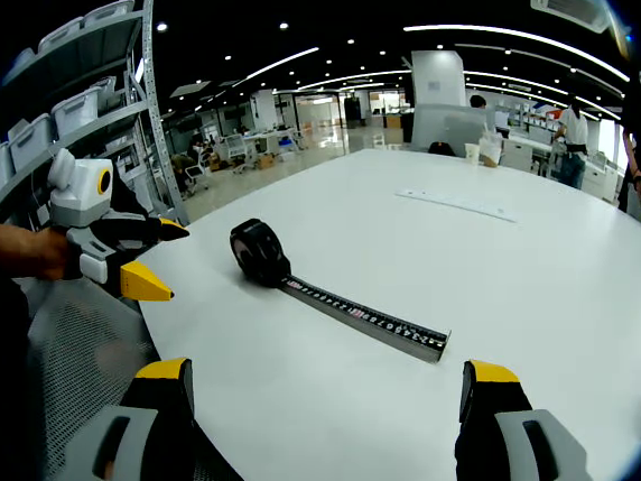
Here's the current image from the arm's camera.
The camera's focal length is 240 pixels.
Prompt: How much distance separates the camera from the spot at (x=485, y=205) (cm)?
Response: 43 centimeters

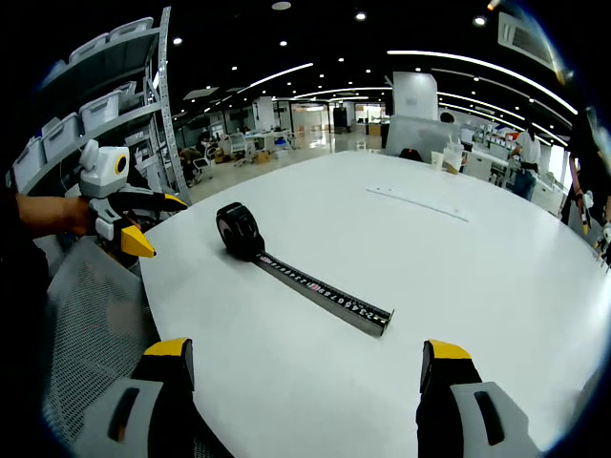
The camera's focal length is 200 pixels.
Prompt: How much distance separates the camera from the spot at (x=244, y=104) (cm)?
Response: 479 centimeters

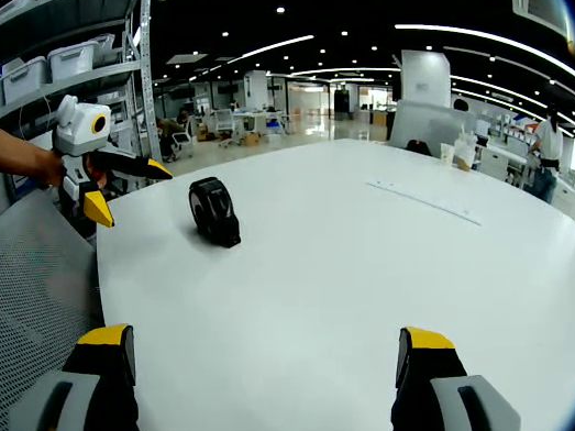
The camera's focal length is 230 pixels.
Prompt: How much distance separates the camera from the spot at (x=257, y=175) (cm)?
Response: 58 centimeters

